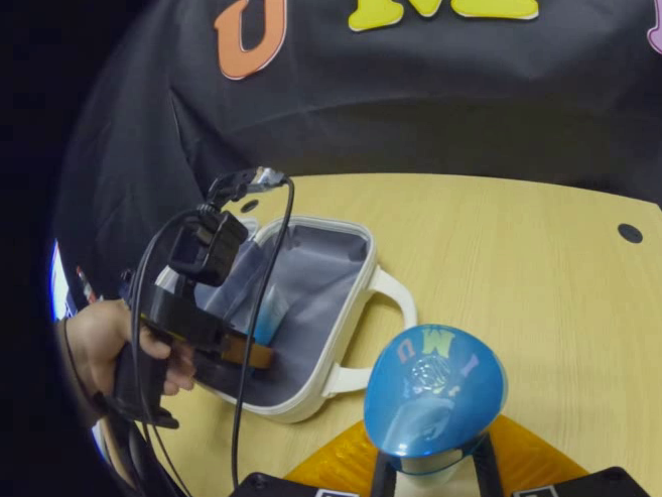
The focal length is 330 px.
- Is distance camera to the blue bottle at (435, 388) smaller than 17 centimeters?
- Yes
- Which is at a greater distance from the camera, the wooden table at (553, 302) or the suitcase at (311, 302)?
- The suitcase
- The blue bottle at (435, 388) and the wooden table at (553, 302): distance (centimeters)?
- About 36.9 centimeters
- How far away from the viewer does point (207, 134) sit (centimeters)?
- About 100.7 centimeters
